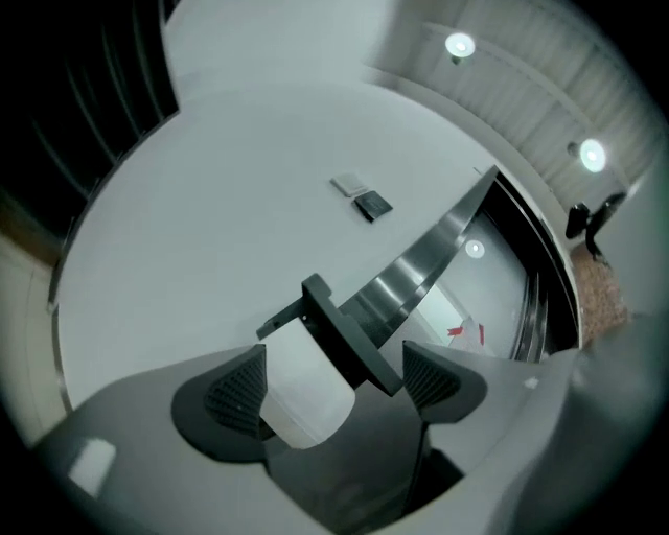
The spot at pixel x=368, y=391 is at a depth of 39 cm.
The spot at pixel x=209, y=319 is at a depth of 26 cm.
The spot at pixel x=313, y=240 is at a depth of 35 cm.
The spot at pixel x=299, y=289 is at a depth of 31 cm.
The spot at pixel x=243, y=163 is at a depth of 42 cm.
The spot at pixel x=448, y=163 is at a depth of 69 cm.
